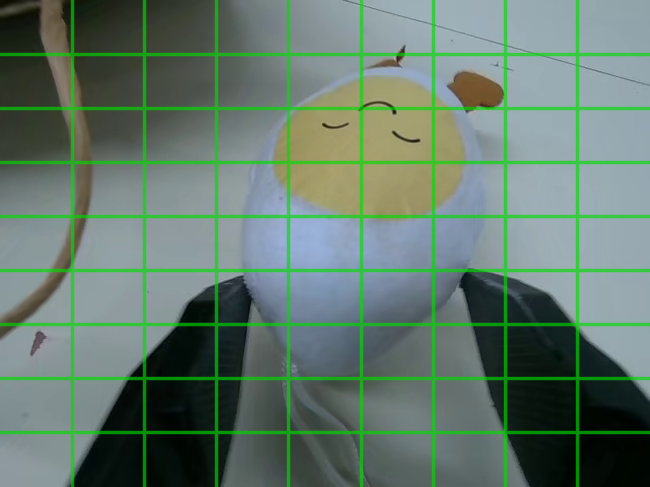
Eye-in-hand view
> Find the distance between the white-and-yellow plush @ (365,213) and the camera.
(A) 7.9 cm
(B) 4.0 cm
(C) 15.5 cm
A
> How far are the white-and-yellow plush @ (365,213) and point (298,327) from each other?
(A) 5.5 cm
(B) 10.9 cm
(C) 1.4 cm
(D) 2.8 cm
D
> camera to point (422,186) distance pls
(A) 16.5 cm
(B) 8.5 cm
B
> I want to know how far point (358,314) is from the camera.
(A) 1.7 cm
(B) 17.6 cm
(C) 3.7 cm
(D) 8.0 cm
D
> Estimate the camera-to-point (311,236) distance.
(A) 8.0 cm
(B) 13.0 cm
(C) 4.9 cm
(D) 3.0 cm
A
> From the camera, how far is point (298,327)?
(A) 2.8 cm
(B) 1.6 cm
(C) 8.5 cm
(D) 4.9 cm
C
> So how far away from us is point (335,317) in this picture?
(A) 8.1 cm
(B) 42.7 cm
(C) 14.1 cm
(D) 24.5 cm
A
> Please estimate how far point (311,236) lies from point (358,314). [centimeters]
1.8 cm
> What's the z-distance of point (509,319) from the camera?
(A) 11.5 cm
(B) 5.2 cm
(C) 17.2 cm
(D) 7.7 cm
D
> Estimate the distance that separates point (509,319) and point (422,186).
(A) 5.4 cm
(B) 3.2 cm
B
